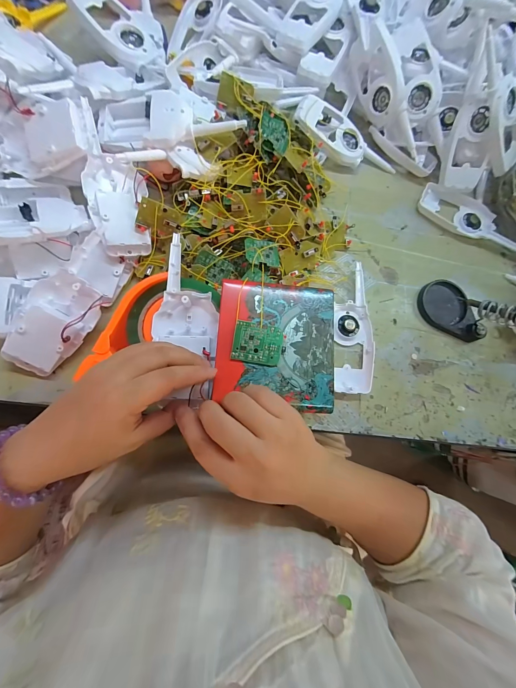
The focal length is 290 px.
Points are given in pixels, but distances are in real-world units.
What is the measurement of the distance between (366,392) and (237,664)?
0.845 feet

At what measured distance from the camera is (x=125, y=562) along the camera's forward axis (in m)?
0.231

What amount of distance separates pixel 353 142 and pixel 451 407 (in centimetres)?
38.5

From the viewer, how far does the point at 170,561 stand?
0.226 m

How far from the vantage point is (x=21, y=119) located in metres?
0.303

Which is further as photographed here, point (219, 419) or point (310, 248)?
point (310, 248)

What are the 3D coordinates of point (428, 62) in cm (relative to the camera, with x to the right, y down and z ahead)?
(22.0, -36.4, 37.8)

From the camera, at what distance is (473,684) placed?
0.595 ft

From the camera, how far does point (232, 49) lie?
1.273 feet

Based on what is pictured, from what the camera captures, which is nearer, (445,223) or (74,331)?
(74,331)

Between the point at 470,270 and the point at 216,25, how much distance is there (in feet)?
1.560

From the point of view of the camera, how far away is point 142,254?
33.9 centimetres

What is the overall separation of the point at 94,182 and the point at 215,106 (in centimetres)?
17.4

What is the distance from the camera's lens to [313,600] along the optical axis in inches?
8.42

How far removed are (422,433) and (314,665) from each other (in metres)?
0.258

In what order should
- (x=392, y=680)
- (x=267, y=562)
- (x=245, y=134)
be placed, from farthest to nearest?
(x=245, y=134) → (x=267, y=562) → (x=392, y=680)

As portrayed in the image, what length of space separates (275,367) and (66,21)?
57.0 cm

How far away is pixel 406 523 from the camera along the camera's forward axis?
0.853 ft

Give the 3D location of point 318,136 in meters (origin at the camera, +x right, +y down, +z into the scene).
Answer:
(0.080, -0.274, 0.387)

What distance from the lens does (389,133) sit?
16.57 inches

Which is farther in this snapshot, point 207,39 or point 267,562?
point 207,39

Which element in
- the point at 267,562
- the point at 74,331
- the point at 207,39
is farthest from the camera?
the point at 207,39

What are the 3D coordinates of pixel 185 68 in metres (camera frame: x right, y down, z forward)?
(-0.091, -0.349, 0.371)
